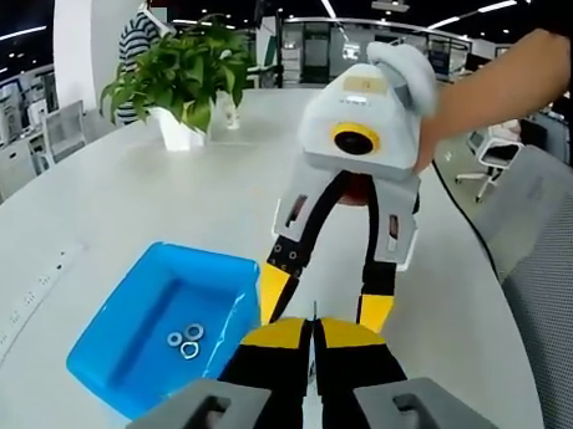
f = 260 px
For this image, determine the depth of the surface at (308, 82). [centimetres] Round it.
559 centimetres

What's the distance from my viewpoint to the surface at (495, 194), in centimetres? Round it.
30 centimetres

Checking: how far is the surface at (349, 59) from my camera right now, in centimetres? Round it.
515 centimetres

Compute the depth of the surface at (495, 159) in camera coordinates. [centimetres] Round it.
150 centimetres

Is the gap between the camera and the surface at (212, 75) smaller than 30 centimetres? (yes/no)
no

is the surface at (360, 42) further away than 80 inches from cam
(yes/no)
yes

